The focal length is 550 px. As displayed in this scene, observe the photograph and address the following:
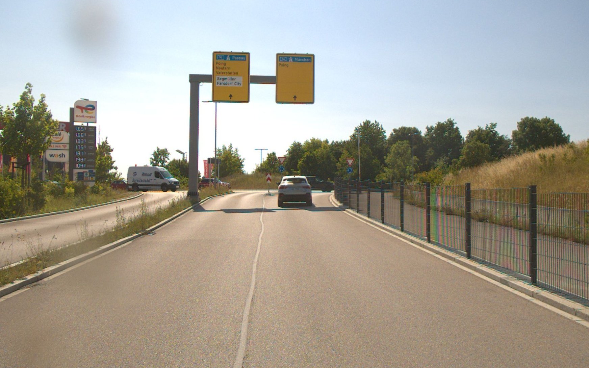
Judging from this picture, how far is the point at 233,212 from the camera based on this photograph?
2448cm

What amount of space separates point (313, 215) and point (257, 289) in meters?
14.4

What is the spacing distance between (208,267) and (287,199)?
18.7 metres

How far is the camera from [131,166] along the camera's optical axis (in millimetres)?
59255

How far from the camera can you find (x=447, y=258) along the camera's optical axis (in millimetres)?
10565

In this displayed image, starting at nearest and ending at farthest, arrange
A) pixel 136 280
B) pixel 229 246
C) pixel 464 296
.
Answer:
pixel 464 296
pixel 136 280
pixel 229 246

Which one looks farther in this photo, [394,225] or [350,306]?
[394,225]

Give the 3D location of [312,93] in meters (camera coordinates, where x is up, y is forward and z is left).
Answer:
(5.35, 33.86, -1.14)

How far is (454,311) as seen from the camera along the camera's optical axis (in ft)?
21.0

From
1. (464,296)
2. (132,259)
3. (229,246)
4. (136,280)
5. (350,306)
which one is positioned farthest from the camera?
(229,246)

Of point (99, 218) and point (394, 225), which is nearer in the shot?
point (394, 225)

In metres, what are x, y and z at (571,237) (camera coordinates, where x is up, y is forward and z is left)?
(-1.39, 14.94, -7.56)

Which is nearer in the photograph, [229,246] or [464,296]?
[464,296]

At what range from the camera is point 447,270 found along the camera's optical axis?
30.2 feet

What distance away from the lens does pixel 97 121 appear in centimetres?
3528

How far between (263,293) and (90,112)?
102 ft

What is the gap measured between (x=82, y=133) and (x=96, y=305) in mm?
30535

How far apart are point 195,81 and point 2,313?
28.3 m

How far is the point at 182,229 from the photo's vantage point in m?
17.4

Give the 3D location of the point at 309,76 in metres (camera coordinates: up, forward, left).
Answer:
(6.41, 33.90, -0.95)

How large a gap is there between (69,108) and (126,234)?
23.3m

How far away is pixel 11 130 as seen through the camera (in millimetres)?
24305

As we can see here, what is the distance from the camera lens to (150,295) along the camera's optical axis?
24.1ft
